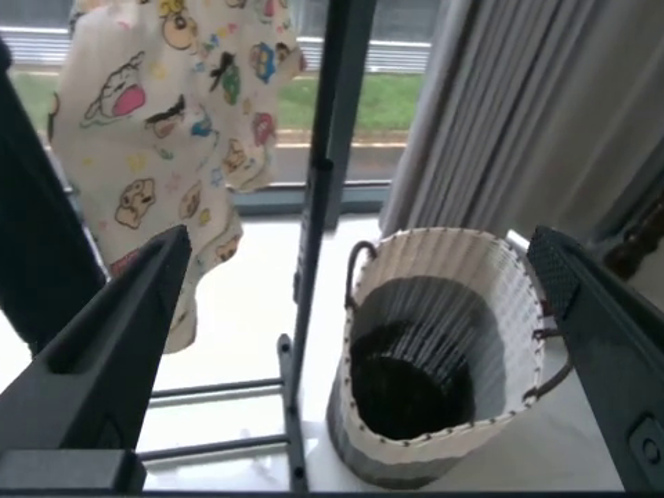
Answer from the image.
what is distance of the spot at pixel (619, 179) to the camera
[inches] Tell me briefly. In camera coordinates, the spot at pixel (619, 179) has a depth of 53.3 inches.
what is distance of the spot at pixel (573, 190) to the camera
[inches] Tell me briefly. In camera coordinates, the spot at pixel (573, 190) has a depth of 53.3 inches.
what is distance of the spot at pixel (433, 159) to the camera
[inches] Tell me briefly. In camera coordinates, the spot at pixel (433, 159) has a depth of 45.8 inches.
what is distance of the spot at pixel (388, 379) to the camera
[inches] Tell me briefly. In camera coordinates, the spot at pixel (388, 379) has a depth of 42.9 inches.
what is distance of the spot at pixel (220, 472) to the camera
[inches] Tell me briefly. In camera coordinates, the spot at pixel (220, 472) has a depth of 36.3 inches.
